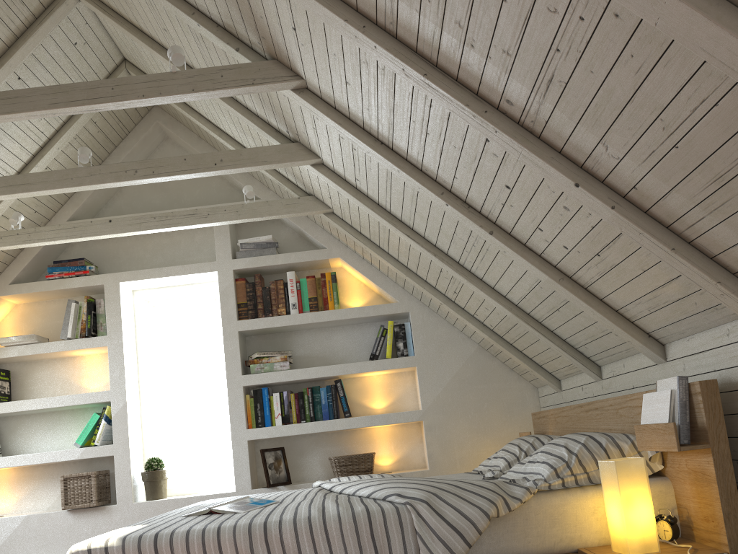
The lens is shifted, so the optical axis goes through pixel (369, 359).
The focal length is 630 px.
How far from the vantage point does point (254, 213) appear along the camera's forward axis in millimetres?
3339

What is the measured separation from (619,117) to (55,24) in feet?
9.20

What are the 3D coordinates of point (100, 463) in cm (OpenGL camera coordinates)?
(-166, -64, -392)

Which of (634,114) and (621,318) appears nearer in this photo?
(634,114)

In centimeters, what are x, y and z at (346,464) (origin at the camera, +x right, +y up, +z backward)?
(-13, -61, -368)

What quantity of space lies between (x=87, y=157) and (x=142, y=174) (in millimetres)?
287

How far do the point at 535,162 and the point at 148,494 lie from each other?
3048mm

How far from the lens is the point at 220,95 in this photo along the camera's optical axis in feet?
7.15

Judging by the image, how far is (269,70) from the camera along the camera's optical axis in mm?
2150

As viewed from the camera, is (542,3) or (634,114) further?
(634,114)

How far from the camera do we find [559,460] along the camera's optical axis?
2.00 meters

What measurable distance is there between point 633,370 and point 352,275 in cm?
211

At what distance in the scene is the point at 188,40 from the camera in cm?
258

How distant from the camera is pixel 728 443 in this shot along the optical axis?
163cm

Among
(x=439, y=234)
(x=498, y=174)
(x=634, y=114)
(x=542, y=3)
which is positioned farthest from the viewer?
(x=439, y=234)

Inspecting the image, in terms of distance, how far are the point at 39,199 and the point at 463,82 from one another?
3.08 meters

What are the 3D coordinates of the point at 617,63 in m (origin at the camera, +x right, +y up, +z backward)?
(0.45, 0.54, -1.15)

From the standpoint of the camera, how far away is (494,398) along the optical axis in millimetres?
3722

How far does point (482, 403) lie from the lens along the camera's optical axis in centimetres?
372

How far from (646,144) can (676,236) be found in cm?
29

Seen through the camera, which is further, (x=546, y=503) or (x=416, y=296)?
(x=416, y=296)

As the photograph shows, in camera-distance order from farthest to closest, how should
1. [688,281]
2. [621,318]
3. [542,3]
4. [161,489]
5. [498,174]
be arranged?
[161,489] > [621,318] > [498,174] > [688,281] > [542,3]

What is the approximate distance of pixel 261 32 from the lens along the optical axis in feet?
6.73
